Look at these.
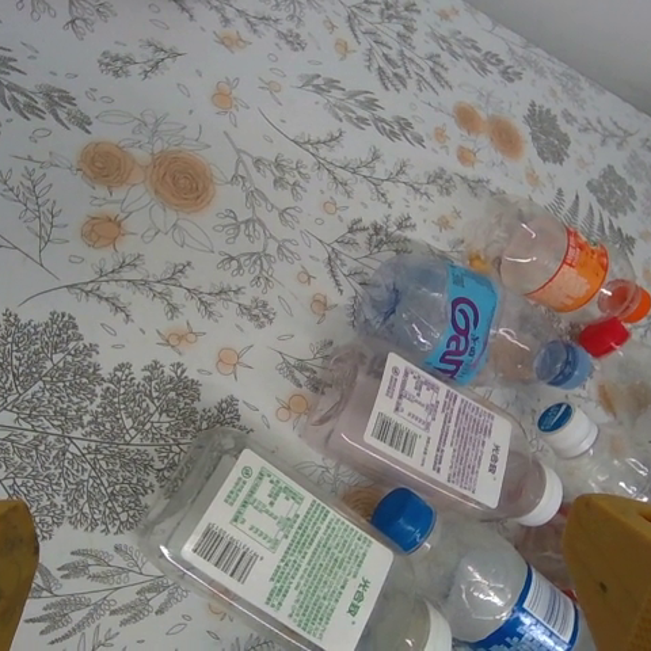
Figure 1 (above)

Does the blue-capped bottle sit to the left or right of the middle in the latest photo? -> right
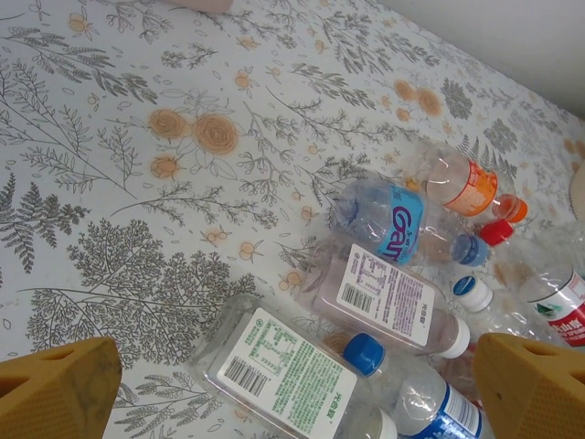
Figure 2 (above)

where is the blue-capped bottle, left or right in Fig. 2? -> right
